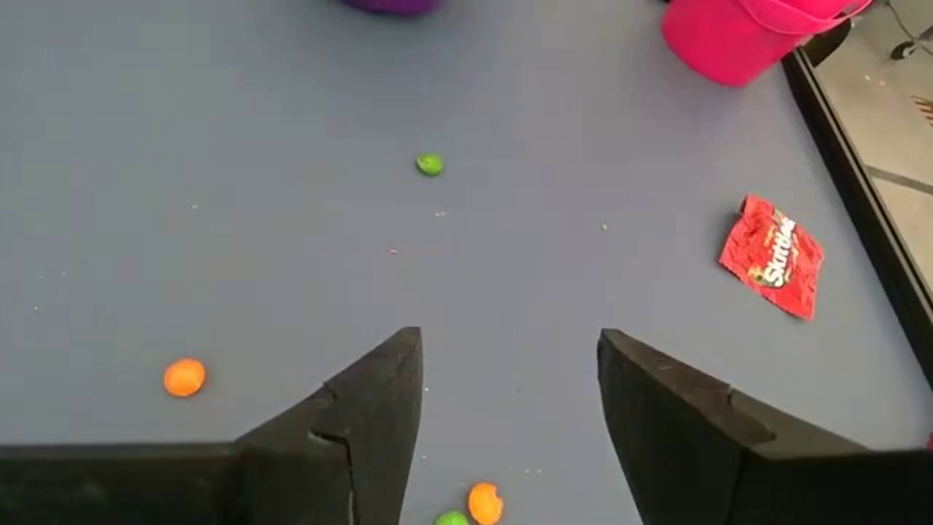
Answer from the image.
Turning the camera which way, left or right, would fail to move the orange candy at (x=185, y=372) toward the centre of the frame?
Right
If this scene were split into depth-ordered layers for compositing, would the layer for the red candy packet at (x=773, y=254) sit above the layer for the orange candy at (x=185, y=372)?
No
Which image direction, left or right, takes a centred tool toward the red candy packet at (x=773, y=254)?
Right
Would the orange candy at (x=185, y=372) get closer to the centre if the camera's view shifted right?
No
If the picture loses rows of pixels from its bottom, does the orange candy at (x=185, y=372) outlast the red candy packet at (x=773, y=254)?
No
